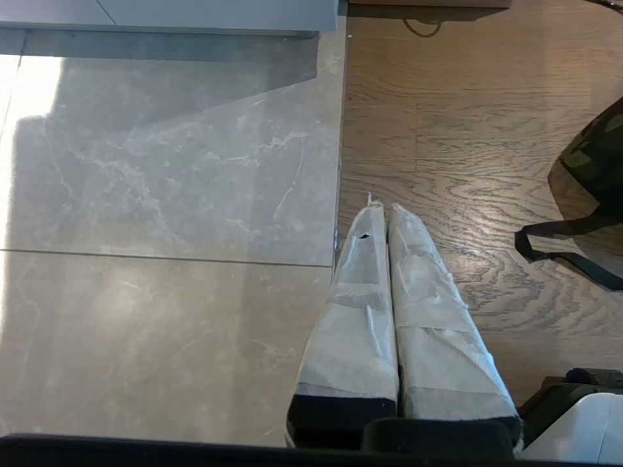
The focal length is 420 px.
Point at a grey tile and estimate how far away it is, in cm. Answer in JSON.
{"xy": [170, 154], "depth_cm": 71.3}
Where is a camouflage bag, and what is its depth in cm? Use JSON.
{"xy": [611, 159], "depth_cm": 59.6}
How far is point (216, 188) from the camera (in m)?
0.699
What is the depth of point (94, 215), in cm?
69.1
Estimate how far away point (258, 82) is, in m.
0.743
